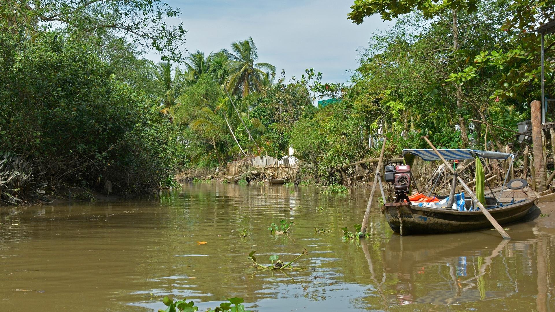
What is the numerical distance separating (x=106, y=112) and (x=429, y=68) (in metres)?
10.4

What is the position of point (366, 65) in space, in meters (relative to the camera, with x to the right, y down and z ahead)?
(4.08, -4.17, 22.48)

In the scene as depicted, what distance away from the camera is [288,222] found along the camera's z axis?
10328 mm

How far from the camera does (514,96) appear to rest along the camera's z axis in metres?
11.4

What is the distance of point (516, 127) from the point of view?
15.8 m

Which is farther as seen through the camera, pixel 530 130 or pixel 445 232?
pixel 530 130

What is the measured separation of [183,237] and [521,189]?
7.81m

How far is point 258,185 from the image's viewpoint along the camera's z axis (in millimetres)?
31031

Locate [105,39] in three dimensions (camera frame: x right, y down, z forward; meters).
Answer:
(-8.75, -5.94, 24.83)

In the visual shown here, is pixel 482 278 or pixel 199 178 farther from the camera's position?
pixel 199 178

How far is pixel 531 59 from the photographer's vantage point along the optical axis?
1166cm

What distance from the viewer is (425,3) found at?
30.1 feet

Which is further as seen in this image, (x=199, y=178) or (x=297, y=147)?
(x=199, y=178)

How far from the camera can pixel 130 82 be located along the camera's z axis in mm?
28672

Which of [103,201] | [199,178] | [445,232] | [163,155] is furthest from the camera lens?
[199,178]

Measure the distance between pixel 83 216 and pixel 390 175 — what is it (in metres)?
7.09

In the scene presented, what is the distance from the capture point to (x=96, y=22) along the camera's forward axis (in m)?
13.0

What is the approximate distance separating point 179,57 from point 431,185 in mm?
8752

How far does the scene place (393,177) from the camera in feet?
26.2

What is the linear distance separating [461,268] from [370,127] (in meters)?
17.8

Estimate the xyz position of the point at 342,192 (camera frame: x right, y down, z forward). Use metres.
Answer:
(2.71, 1.52, 20.44)

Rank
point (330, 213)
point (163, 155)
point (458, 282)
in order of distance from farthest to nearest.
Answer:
point (163, 155) → point (330, 213) → point (458, 282)

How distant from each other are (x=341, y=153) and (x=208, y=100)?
19366 millimetres
